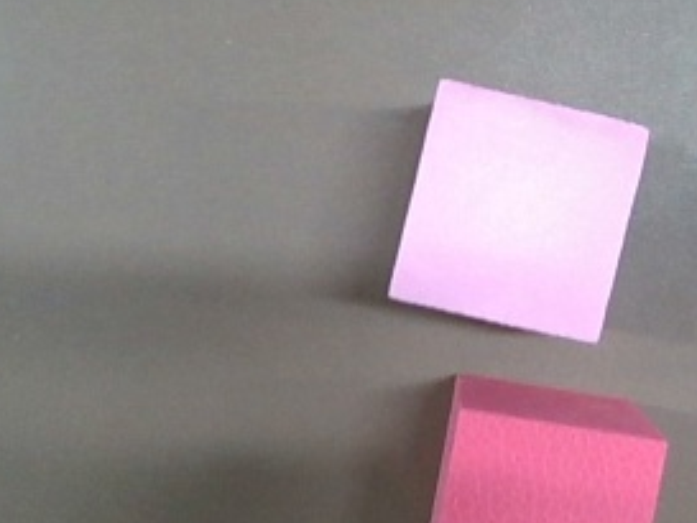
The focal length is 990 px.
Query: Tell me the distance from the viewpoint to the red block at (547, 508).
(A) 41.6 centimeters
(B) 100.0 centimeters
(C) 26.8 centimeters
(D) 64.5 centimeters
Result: (C) 26.8 centimeters
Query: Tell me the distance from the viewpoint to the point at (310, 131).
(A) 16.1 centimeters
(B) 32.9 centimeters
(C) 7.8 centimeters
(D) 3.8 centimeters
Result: (B) 32.9 centimeters
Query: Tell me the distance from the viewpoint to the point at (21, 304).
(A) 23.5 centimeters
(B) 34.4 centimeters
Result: (B) 34.4 centimeters
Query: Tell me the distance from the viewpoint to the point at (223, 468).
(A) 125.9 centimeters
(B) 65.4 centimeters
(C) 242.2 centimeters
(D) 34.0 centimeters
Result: (D) 34.0 centimeters
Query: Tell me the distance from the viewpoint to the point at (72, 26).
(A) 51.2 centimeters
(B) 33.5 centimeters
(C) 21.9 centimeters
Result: (B) 33.5 centimeters
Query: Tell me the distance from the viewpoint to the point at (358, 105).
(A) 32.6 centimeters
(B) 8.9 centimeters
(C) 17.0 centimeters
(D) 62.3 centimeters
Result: (A) 32.6 centimeters
